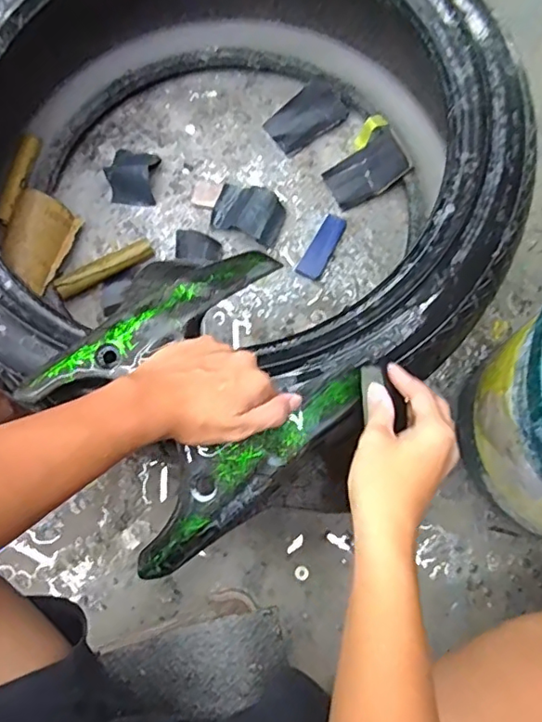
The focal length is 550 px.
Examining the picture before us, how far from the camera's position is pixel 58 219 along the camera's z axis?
0.752 meters

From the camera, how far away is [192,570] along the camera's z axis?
68.9 cm

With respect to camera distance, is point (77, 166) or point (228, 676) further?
point (77, 166)

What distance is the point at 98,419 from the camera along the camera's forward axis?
35.4 cm

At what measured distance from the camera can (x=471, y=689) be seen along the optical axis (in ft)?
1.451

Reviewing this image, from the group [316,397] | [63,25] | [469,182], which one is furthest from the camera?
[63,25]

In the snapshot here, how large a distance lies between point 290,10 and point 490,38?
1.237ft

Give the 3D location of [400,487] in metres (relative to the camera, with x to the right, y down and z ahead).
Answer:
(0.088, 0.086, 0.371)

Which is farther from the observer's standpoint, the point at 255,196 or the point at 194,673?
the point at 255,196

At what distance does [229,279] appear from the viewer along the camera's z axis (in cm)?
48.1

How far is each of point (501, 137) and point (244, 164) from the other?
15.60 inches

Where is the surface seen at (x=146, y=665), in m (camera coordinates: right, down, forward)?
(-0.106, 0.260, 0.468)

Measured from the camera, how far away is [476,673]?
17.79 inches

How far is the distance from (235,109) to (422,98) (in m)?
0.285

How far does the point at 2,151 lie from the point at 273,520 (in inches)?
24.49

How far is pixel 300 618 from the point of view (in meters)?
0.666

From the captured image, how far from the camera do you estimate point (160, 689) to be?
1.515ft

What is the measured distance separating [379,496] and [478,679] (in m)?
0.206

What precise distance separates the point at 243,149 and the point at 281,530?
1.819 ft

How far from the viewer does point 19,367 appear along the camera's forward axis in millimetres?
497

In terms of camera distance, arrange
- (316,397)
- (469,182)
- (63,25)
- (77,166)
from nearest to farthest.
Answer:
(316,397), (469,182), (63,25), (77,166)

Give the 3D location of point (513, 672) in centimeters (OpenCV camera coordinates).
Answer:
(19.6, 25.2, 44.3)

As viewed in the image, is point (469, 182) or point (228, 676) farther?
point (469, 182)
